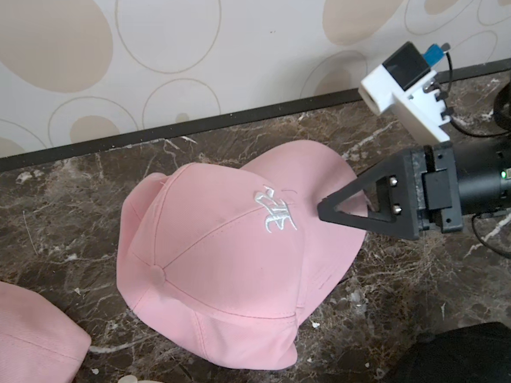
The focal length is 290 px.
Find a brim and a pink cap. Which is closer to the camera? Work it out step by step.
Brim: pixel (303, 166), depth ≈ 29.9 cm
Pink cap: pixel (231, 258), depth ≈ 21.0 cm
Depths: 21.0 < 29.9
Answer: pink cap
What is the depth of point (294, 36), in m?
0.34
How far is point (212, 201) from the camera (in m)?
0.22
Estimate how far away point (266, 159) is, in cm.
31.0
